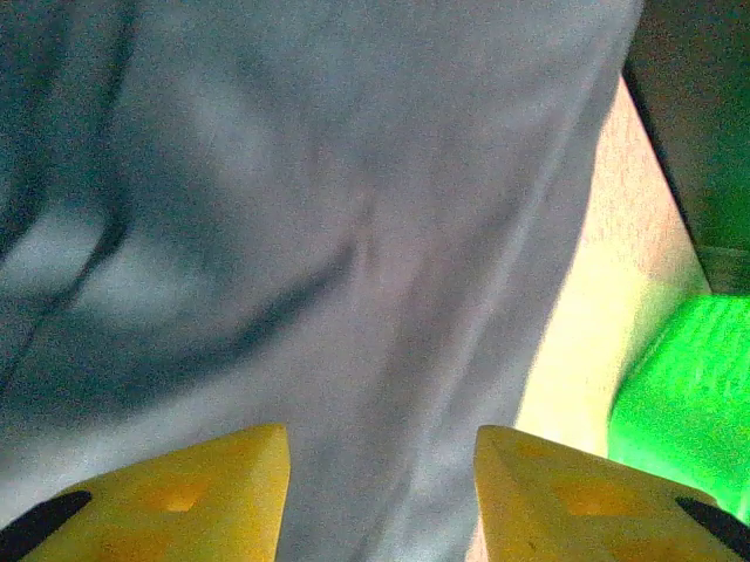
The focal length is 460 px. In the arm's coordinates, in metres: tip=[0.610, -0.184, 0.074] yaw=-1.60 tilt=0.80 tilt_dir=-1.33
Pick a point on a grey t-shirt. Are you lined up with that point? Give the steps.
Grey t-shirt: pixel (298, 213)
Where the gripper would land if it went straight down: (245, 360)
Offset right in the image ≈ 0.020 m
Offset up in the image ≈ 0.041 m
Image right, in the arm's axes = (cos(yaw), sin(yaw)) = (cos(-1.60), sin(-1.60)) = (-0.029, -1.000)
Image up, in the arm's axes = (-sin(yaw), cos(yaw)) = (1.000, -0.029)
Move = offset right * image right + offset up * image up = 0.020 * (-0.029, -1.000) + 0.041 * (1.000, -0.029) = (0.040, -0.021) m
Target = tip + move = (0.610, -0.184) + (0.040, -0.021) = (0.650, -0.205) m
Length of the move = sqrt(0.040^2 + (-0.021)^2) = 0.045 m
Lined up (within 0.02 m)? 0.045 >= 0.02, so no
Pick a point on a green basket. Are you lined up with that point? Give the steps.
Green basket: pixel (681, 410)
Where the gripper would land if it went straight down: (245, 360)
Offset right in the image ≈ 0.303 m
Offset up in the image ≈ -0.122 m
Image right, in the arm's axes = (cos(yaw), sin(yaw)) = (cos(-1.60), sin(-1.60)) = (-0.029, -1.000)
Image up, in the arm's axes = (-sin(yaw), cos(yaw)) = (1.000, -0.029)
Move = offset right * image right + offset up * image up = 0.303 * (-0.029, -1.000) + (-0.122) * (1.000, -0.029) = (-0.131, -0.299) m
Target = tip + move = (0.610, -0.184) + (-0.131, -0.299) = (0.479, -0.483) m
Length of the move = sqrt((-0.131)^2 + (-0.299)^2) = 0.326 m
Lined up (within 0.02 m)? 0.326 >= 0.02, so no
